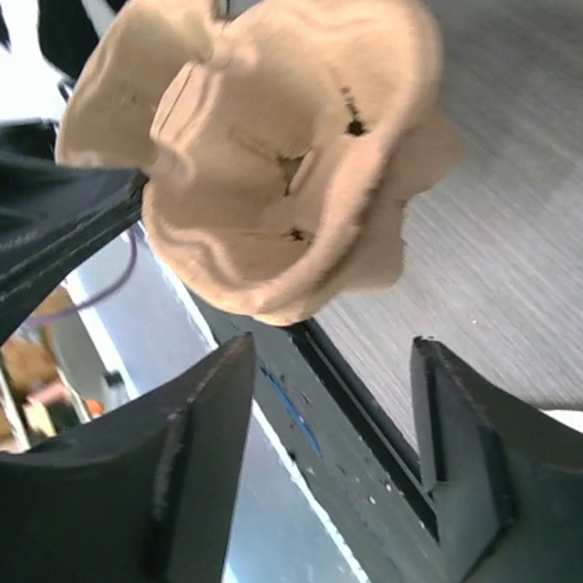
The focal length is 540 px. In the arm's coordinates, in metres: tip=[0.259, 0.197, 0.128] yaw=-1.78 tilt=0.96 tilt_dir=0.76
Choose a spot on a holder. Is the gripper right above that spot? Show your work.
Holder: at (273, 146)
Going straight down, the gripper lands at: (556, 258)
Error right in the picture ≈ -0.073 m
Error up in the picture ≈ 0.044 m
Picture right, in the arm's axes = (cos(yaw), sin(yaw)) = (cos(-1.78), sin(-1.78)) = (-0.208, -0.978)
Picture up, in the arm's axes = (-sin(yaw), cos(yaw)) = (0.978, -0.208)
Move = error right · picture right + error up · picture up = -0.073 · (-0.208, -0.978) + 0.044 · (0.978, -0.208) = (0.058, 0.062) m
New position = tip + move = (0.259, 0.197) + (0.058, 0.062) = (0.317, 0.259) m
Length of the move = √(0.058² + 0.062²) = 0.085 m
Lined up (within 0.02 m)? 0.085 ≥ 0.02, so no
